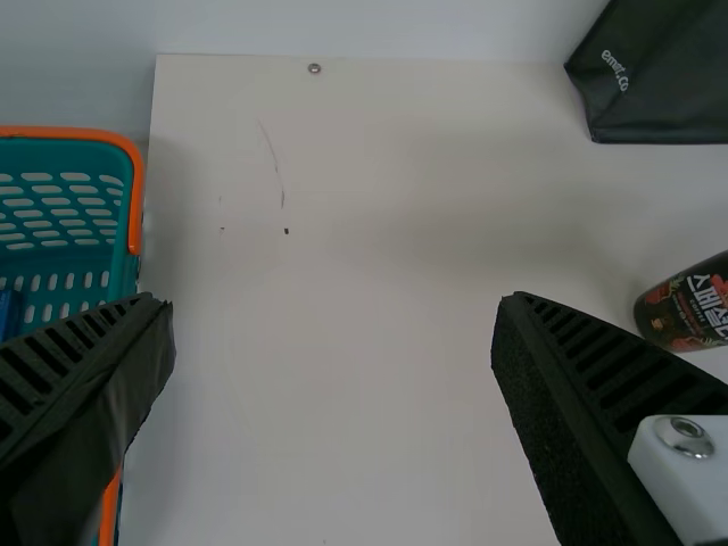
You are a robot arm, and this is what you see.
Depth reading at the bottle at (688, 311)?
34.6 centimeters
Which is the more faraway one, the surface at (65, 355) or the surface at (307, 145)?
the surface at (307, 145)
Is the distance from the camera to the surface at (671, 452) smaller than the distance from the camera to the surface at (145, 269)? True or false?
true
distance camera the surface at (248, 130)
45.5 centimeters
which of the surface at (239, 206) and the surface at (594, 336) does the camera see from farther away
the surface at (239, 206)
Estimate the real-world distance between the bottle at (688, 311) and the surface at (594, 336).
33.0 centimeters
